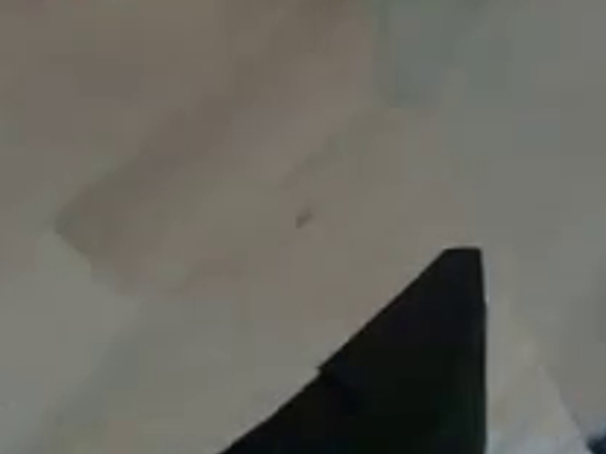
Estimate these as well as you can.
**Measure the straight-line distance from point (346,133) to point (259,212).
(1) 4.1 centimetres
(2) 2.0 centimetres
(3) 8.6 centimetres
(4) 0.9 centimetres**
1

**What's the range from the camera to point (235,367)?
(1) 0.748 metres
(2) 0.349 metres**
2

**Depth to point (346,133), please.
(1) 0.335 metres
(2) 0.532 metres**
1

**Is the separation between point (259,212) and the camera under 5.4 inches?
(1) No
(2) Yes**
1

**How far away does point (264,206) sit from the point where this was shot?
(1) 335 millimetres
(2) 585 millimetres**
1

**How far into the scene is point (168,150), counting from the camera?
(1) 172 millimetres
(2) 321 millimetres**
2

